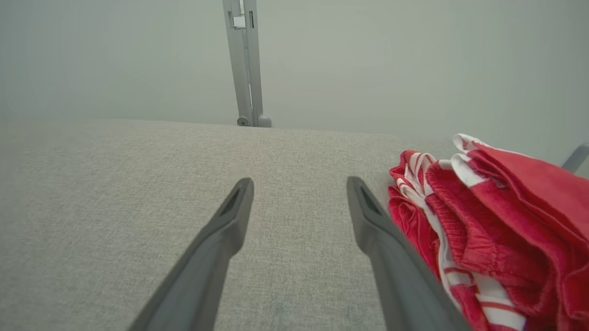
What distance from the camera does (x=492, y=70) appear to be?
53.2 centimetres

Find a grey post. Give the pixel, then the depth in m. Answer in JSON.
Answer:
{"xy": [240, 56], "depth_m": 0.564}

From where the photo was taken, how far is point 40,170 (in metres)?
0.259

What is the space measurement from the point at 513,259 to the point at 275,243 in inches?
6.11

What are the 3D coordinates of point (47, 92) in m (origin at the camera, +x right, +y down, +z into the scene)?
(-0.723, -0.215, 0.650)

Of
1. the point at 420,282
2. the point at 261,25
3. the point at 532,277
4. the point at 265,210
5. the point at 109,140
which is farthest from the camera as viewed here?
the point at 261,25

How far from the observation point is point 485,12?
1.535 feet

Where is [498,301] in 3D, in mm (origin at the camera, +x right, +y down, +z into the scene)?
(125, 84, 141)

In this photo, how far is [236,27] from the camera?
0.530m

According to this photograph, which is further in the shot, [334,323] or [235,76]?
[235,76]

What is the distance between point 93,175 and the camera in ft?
0.828

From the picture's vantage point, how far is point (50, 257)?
17.5 cm

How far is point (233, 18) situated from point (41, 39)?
51.8 centimetres

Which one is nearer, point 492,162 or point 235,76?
point 492,162

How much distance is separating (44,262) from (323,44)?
0.570 meters

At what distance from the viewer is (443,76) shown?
55.1cm

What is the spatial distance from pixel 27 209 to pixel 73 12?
57.8cm

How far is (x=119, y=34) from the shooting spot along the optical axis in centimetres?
54.8
